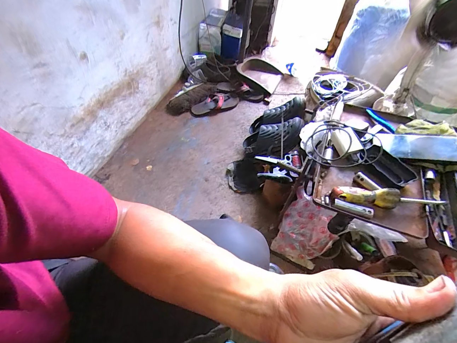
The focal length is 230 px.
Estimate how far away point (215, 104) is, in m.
1.17
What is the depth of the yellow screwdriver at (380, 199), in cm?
44.4
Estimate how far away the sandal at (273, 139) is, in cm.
86.7
